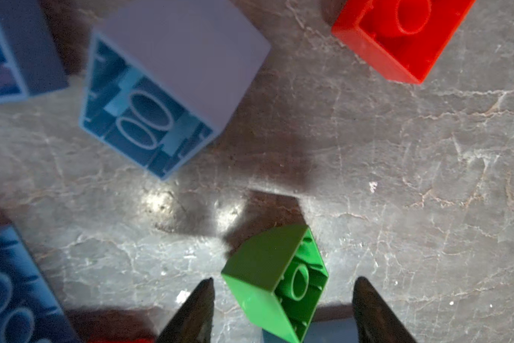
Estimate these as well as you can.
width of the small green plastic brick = 4.4 cm
